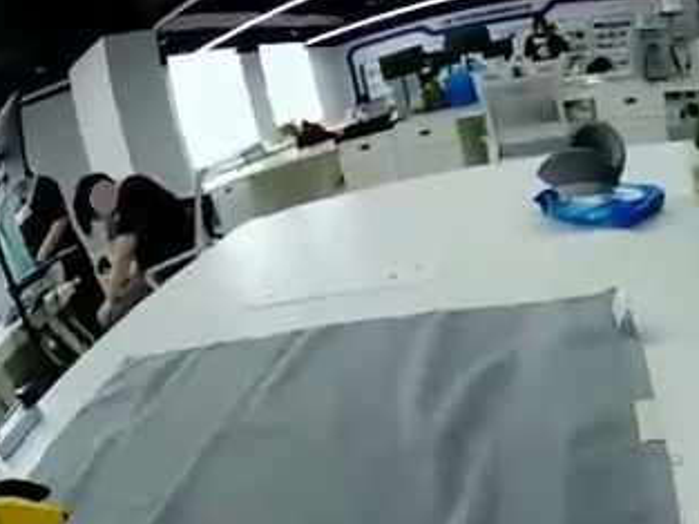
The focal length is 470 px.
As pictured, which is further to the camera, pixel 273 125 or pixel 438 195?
pixel 273 125

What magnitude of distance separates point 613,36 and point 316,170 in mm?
4437

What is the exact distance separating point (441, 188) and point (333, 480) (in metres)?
0.754

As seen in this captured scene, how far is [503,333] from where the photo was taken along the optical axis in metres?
0.384

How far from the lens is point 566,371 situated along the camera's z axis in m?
0.306

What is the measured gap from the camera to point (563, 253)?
1.624ft

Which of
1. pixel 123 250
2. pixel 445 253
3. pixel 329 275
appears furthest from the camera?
pixel 123 250

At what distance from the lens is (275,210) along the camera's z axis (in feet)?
11.548

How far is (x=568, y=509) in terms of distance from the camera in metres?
0.203

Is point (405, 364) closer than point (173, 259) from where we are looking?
Yes

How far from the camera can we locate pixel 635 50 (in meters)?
2.726

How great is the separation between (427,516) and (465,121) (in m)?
2.743

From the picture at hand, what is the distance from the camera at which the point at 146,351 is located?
2.277 ft

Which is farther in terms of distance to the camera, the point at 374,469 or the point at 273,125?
the point at 273,125

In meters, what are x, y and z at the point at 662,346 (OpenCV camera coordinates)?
(0.227, 0.059, 0.288)

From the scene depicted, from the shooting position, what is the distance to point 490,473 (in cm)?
24.9

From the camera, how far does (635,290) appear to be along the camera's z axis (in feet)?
1.219

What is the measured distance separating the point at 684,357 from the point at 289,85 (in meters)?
6.962

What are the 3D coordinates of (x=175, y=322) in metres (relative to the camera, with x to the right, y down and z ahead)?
(-0.301, 0.087, 0.762)

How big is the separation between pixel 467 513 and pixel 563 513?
0.177 feet

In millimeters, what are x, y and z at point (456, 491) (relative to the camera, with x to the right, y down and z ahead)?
(57, 133, 246)

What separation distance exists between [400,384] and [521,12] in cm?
657.0

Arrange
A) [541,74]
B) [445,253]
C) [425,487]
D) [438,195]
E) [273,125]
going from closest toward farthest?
[425,487], [445,253], [438,195], [541,74], [273,125]
